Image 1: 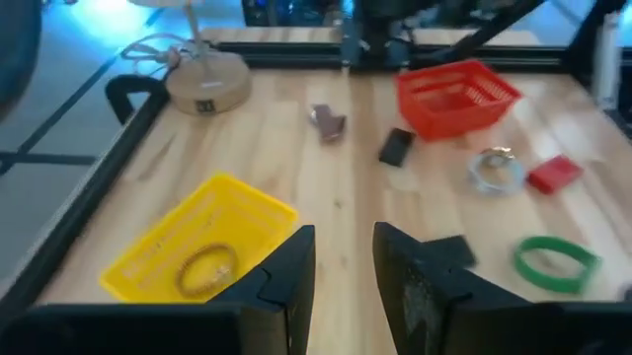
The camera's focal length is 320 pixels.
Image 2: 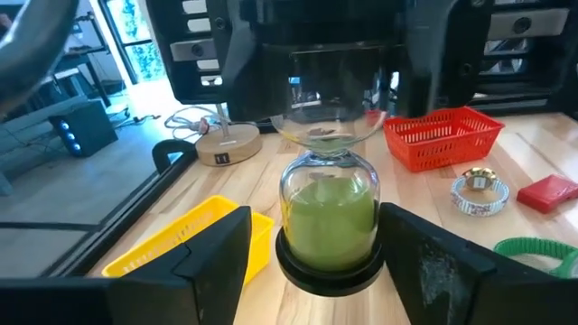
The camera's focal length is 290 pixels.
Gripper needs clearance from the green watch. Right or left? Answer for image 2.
left
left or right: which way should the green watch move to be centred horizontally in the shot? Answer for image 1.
left
